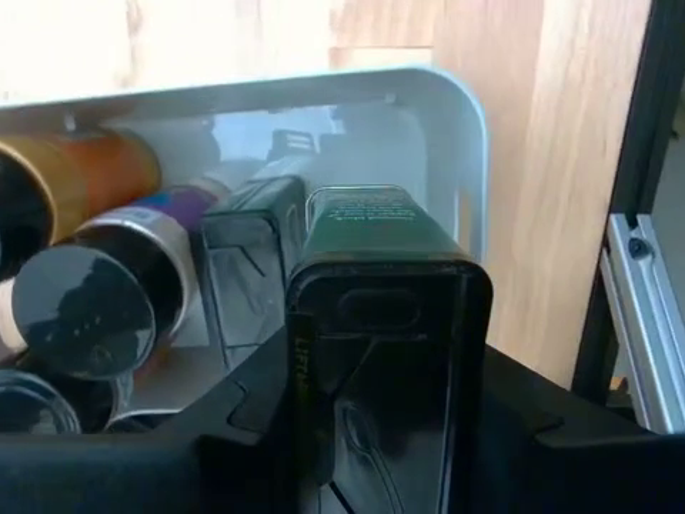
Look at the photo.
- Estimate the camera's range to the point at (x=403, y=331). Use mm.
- The camera is separated from the point at (x=403, y=331) by 73 millimetres.
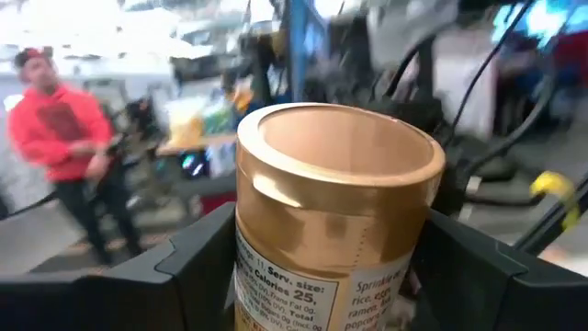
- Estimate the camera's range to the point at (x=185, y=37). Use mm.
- The camera is separated from the point at (x=185, y=37) by 3676 millimetres.
